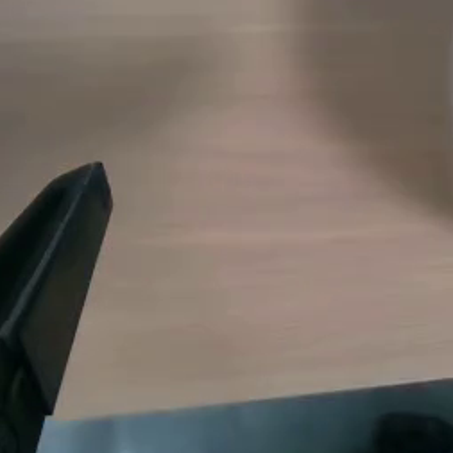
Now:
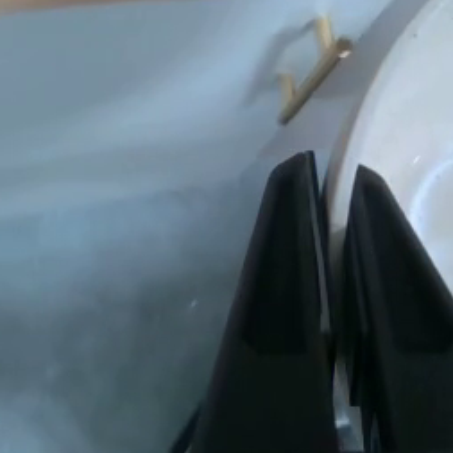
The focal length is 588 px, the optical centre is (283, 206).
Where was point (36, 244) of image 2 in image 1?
hidden
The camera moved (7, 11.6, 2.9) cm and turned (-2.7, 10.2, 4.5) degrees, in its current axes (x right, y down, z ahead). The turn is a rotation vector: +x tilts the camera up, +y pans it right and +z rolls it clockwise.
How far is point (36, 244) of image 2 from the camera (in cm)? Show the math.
Same point in image 1: hidden, so can't triangulate
Depth ≈ 91.1 cm
